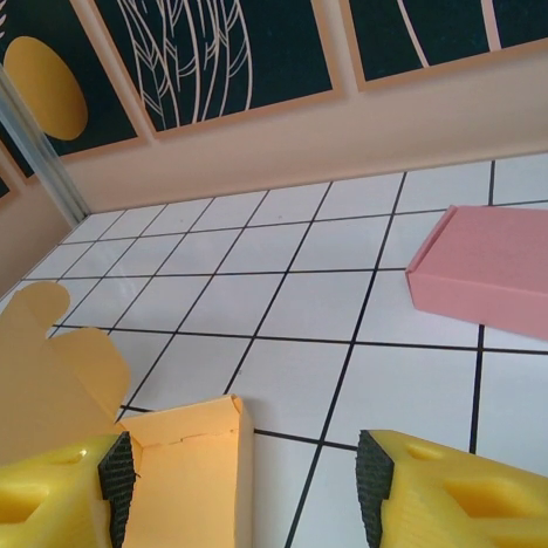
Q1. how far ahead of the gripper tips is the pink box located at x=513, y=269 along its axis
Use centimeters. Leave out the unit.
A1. 24.6

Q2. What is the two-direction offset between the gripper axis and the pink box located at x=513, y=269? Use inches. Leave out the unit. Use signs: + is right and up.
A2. [8.1, -2.8]

